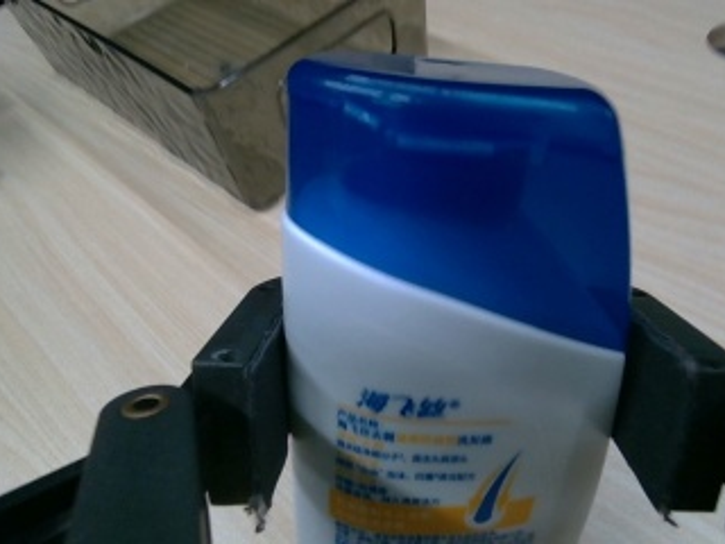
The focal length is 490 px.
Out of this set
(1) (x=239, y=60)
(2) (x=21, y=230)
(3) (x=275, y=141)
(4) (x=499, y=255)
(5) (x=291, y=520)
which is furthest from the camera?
(1) (x=239, y=60)

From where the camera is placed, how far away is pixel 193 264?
0.856ft

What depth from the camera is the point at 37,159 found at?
1.089 ft

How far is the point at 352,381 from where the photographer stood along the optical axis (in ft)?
0.236

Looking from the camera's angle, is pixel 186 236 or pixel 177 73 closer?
pixel 186 236

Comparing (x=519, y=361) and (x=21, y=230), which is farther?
(x=21, y=230)

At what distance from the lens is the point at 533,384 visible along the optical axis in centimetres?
7.0

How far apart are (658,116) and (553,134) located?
26.8 centimetres

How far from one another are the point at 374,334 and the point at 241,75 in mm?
186

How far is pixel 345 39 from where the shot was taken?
25.1cm

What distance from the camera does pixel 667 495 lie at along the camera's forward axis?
2.75 inches

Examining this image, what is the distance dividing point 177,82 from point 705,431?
0.747 feet

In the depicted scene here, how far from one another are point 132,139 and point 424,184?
0.320 m

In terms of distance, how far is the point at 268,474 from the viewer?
0.253 ft

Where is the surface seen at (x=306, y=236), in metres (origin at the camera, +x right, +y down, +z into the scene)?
(-0.008, -0.005, 0.071)

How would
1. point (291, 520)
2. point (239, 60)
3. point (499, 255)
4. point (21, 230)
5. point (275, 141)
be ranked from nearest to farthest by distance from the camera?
1. point (499, 255)
2. point (291, 520)
3. point (275, 141)
4. point (21, 230)
5. point (239, 60)

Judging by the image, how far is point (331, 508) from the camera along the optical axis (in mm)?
83

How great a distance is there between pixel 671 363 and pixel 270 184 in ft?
0.744

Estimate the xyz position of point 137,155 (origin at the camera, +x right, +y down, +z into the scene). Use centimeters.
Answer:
(-14.1, -7.4, 31.9)

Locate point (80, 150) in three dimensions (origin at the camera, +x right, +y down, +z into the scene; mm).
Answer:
(-182, -79, 331)

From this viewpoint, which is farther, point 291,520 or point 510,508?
point 291,520

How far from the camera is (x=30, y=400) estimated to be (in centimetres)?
22.9

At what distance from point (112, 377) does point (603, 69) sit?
33.0 cm
